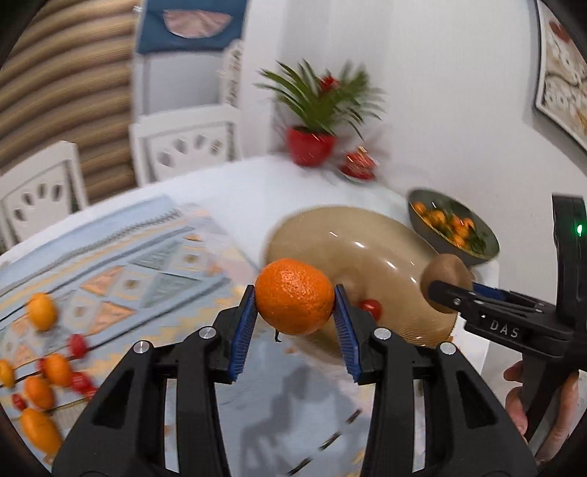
Is the large orange at (294, 295) or the red plant pot at (310, 149) bigger in real life? Return JSON. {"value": "red plant pot"}
Could you work out how the cherry tomato at (369, 303) must move to reach the red plant pot at (310, 149), in terms of the camera's left/right, up/down and forward/back? In centimetres, please. Count right and up and forward as positive. Return JSON. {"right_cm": -4.4, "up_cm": 33.5, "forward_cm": 37.1}
Hey, how would you shift the large orange at (294, 295) so it ends up where the red plant pot at (310, 149) is? Use the camera's left/right, up/down and forward/back. In centimetres, please. Positive means right and up and forward. Return JSON. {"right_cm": 5.0, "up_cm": 27.7, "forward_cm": 53.1}
